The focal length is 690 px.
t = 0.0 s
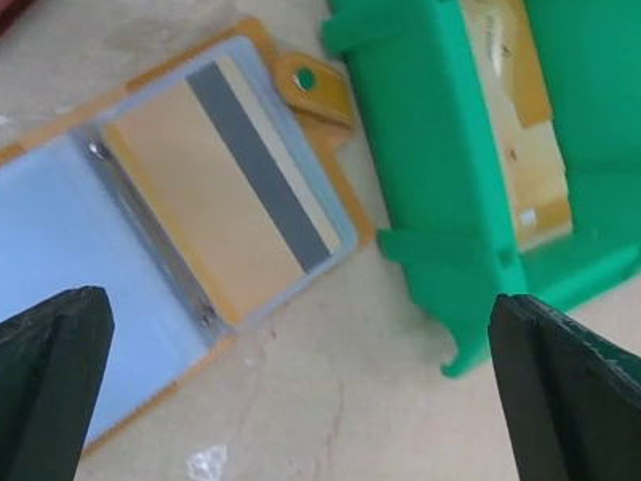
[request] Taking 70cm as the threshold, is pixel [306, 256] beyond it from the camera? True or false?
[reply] False.
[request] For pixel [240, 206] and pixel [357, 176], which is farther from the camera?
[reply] Pixel [357, 176].
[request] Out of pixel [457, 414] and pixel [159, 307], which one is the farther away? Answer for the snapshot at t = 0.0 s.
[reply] Pixel [457, 414].
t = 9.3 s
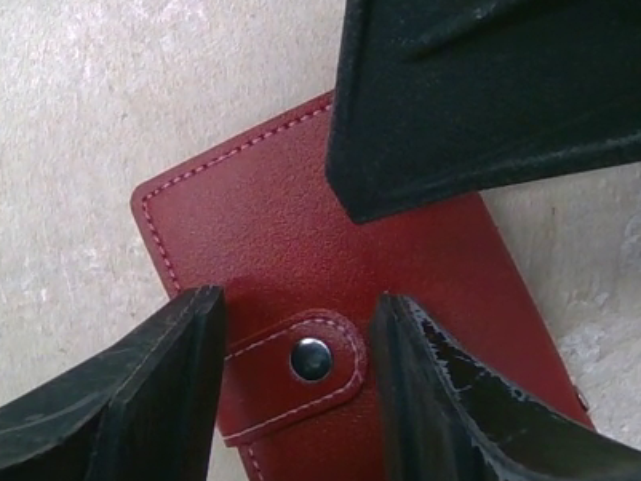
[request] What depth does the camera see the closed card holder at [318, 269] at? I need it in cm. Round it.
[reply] 15cm.
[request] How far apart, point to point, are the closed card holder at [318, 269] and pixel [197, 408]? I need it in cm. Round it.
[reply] 4cm.
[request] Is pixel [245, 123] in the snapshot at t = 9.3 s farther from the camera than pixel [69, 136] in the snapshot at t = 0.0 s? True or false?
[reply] False.
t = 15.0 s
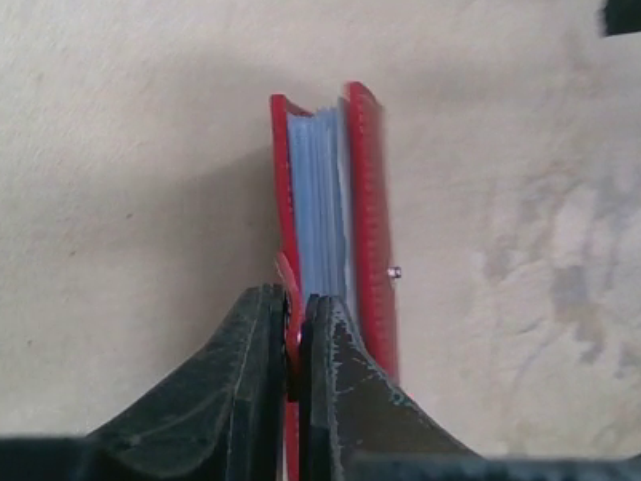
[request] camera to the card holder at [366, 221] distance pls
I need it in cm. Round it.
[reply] 17cm.
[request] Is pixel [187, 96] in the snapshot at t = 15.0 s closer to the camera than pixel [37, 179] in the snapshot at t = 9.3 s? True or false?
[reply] False.
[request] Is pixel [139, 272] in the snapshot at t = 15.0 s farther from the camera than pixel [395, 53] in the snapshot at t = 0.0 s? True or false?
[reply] False.
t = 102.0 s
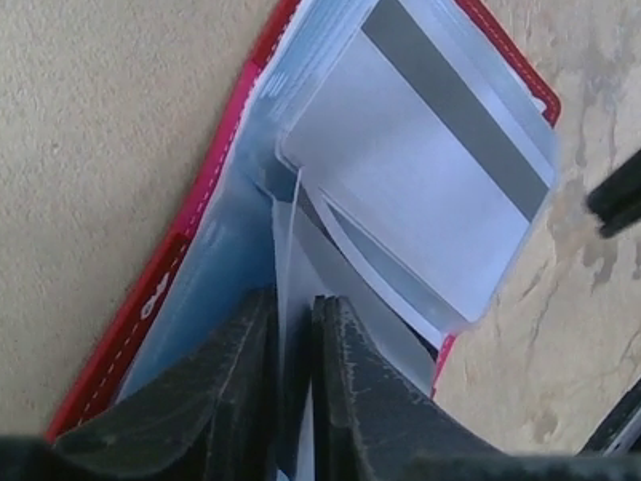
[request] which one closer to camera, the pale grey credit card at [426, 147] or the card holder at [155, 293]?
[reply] The card holder.
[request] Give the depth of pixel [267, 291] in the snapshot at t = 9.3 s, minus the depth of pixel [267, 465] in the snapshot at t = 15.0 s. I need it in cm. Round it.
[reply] 6cm.
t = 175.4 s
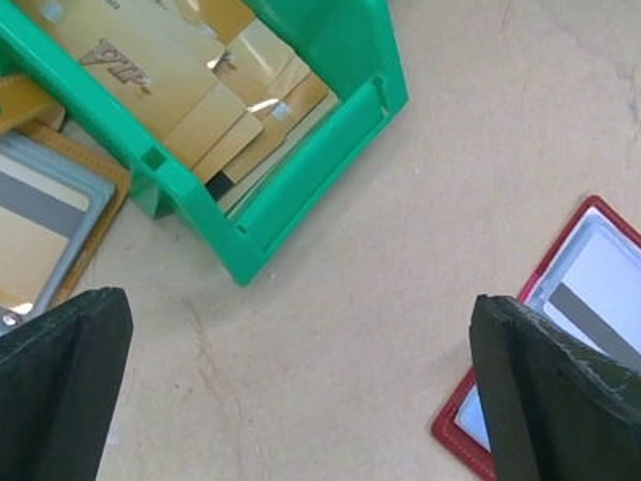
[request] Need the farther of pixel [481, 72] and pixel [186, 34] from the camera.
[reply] Pixel [481, 72].
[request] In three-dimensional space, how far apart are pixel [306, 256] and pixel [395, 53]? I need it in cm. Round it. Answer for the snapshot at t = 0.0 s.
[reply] 8cm.
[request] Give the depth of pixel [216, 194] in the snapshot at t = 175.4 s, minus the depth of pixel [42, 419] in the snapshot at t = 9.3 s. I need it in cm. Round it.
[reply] 23cm.
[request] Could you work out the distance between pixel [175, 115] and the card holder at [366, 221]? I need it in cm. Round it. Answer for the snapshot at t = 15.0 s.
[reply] 9cm.
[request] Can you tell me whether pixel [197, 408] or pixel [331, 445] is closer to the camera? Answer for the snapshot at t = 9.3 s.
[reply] Pixel [197, 408].
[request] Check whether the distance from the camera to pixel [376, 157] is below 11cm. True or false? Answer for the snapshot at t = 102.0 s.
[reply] False.
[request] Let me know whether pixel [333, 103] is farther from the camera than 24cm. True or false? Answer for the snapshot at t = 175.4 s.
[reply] True.
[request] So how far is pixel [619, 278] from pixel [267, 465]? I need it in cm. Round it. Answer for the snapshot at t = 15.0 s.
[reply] 28cm.
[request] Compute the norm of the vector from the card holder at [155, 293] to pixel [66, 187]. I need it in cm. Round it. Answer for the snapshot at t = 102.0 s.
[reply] 3cm.
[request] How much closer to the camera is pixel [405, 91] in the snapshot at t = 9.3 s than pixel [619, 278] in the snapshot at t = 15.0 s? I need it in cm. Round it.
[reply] 22cm.
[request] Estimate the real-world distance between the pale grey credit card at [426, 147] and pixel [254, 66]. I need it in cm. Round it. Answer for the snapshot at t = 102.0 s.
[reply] 5cm.
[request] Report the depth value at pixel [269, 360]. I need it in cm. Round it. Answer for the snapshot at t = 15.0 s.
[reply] 11cm.
